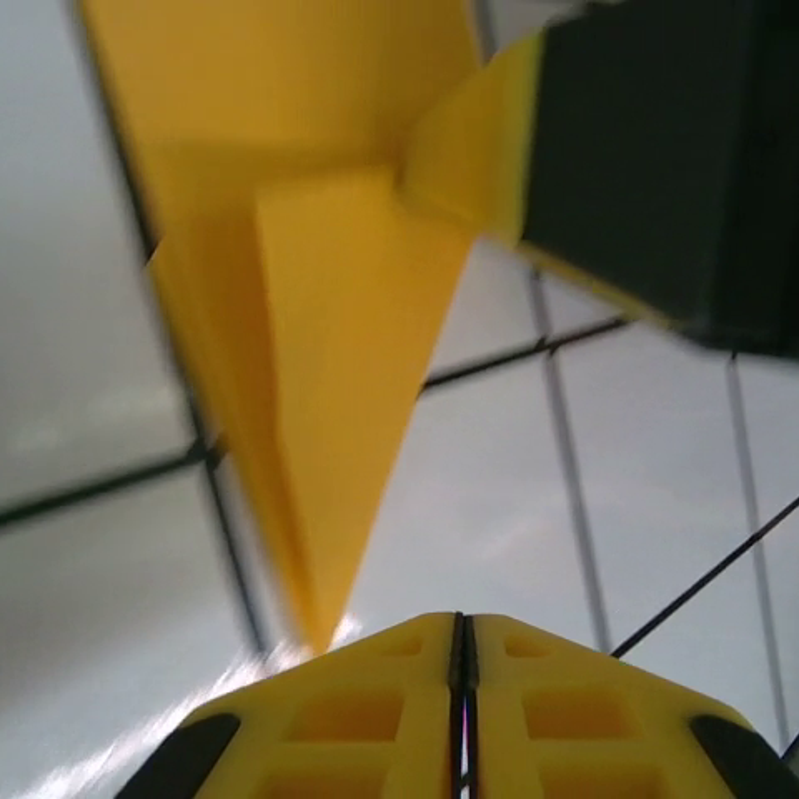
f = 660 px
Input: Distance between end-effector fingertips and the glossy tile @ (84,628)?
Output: Distance is 2.7 in.
